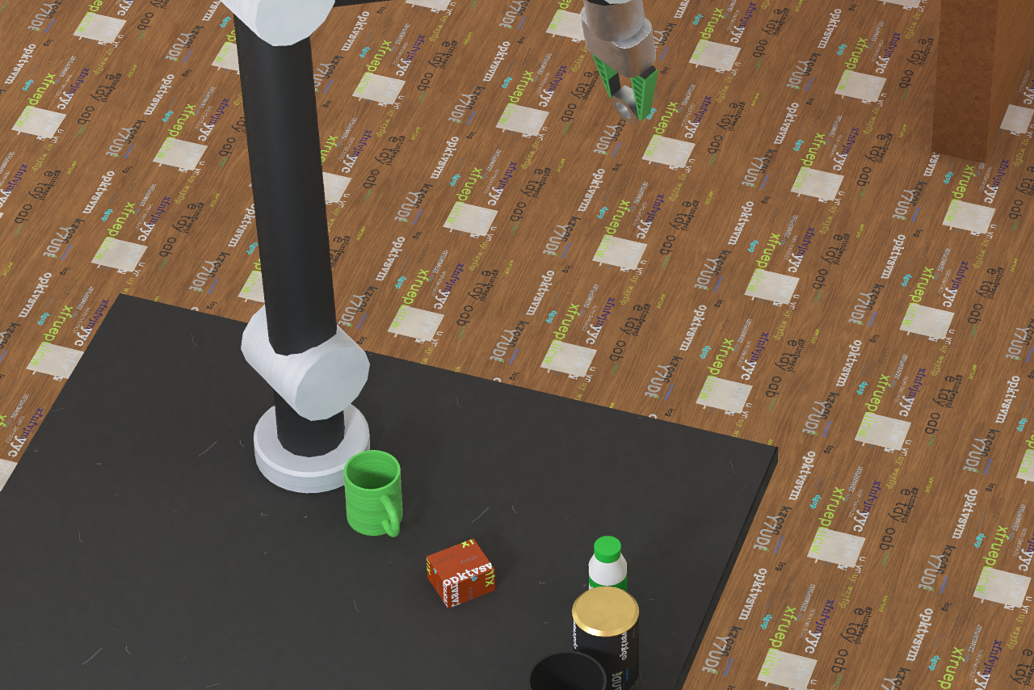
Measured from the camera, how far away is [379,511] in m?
4.845

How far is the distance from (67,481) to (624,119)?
784 millimetres

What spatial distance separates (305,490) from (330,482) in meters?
0.031

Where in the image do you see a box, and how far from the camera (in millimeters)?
(460, 573), 4778 millimeters

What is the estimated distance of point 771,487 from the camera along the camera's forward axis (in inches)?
241.71

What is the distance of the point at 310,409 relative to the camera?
482.6cm

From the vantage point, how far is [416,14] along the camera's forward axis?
6.919 metres

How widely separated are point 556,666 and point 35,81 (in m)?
2.480

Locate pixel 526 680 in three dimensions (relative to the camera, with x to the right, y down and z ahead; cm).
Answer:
(1.0, 37.6, 471.0)

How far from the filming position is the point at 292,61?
4.492 m

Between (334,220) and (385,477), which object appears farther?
(334,220)

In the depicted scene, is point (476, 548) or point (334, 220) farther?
point (334, 220)

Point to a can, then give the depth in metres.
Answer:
(608, 633), 4.614 metres

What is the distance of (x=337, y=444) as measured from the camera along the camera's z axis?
4.924 metres

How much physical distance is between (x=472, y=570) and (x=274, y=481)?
0.292 meters

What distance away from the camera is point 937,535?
6.065m

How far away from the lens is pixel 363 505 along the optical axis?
4.840 metres

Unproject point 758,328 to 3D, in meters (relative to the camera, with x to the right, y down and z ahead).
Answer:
(0.366, -0.025, 6.377)

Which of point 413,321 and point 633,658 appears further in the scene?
point 413,321
